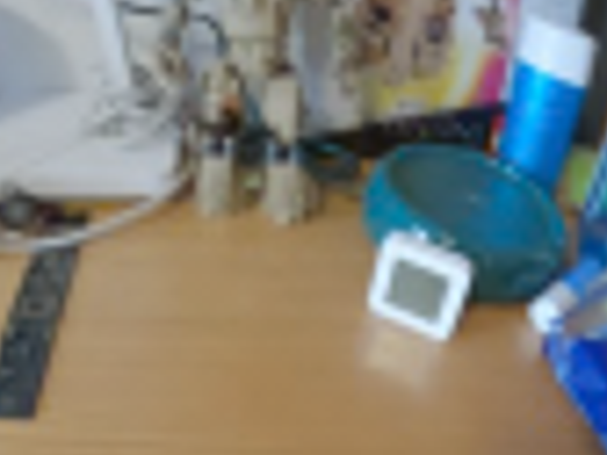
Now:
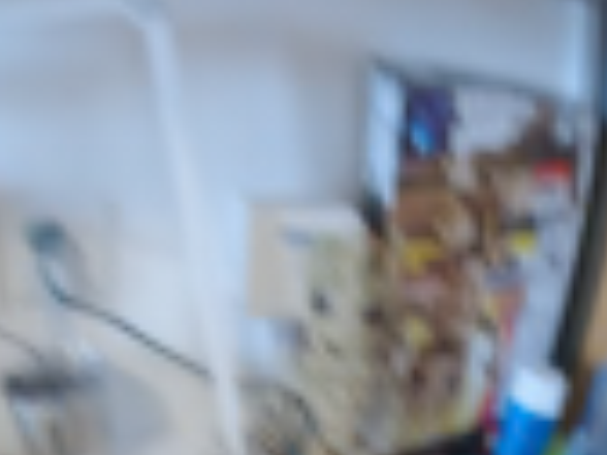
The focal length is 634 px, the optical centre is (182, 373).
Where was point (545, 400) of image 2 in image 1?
[569, 62]
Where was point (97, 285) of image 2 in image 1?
out of view
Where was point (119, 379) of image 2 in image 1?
[2, 20]
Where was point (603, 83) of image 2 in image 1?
out of view
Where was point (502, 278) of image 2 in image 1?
out of view
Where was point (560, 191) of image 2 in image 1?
out of view
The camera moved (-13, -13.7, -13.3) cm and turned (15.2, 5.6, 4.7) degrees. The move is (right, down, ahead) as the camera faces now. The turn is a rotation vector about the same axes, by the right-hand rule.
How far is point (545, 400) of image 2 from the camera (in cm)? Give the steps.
Same point in image 1: (569, 62)
Lens distortion: too large to triangulate
Depth by eye ≈ 47.7 cm
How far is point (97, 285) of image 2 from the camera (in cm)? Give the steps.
Same point in image 1: out of view, so can't triangulate
Depth by eye ≈ 51.6 cm
